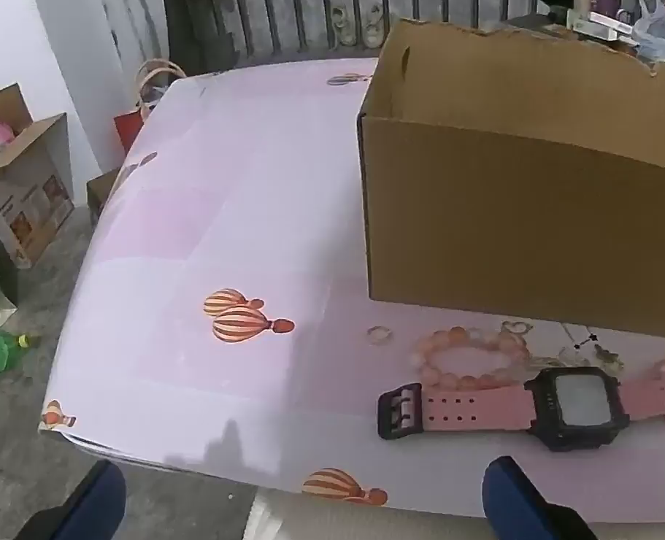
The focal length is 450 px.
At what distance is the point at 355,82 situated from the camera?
1.682 feet

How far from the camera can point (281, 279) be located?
277 millimetres

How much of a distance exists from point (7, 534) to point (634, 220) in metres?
0.951

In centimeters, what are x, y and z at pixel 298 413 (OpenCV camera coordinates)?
(-1.6, 6.9, 20.9)

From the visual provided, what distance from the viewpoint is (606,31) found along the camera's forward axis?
932 mm

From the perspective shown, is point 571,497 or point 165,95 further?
point 165,95

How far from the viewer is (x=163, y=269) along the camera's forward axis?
297 mm

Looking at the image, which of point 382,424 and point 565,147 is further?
point 382,424

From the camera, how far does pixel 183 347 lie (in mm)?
244

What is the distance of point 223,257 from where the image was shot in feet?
0.981

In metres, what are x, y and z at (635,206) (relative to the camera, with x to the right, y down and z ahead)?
(0.135, -0.034, 0.167)

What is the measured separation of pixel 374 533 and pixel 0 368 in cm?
103.1

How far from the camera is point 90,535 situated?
0.070 m

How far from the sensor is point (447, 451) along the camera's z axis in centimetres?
18.8

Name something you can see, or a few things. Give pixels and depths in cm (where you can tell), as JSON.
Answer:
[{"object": "peach bead bracelet", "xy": [470, 358]}, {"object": "thin chain", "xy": [590, 347]}, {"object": "open cardboard box", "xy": [587, 220], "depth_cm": 18.2}, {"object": "small ring", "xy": [379, 334]}, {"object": "pink balloon-print table", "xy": [229, 241], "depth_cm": 31.0}, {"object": "pink-strapped watch", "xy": [558, 403], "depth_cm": 18.3}]

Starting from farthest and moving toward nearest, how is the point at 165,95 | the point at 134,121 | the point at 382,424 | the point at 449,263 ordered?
1. the point at 134,121
2. the point at 165,95
3. the point at 449,263
4. the point at 382,424

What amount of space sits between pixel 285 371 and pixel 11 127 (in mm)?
1321

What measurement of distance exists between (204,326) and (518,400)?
17.8 cm
